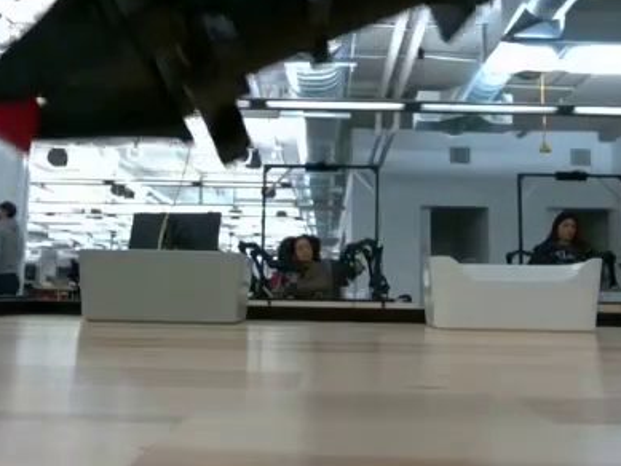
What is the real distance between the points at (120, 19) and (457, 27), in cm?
15.1
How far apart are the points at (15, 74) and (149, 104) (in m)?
0.056
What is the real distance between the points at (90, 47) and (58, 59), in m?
0.015
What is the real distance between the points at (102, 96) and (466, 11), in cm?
16.9
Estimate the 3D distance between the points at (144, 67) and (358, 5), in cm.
9.4
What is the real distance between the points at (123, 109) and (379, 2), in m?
0.125
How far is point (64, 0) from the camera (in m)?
0.201
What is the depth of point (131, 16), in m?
0.183
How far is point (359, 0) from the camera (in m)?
0.223
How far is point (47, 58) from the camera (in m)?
0.201
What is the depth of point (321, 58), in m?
0.247
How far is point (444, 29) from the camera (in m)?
0.253
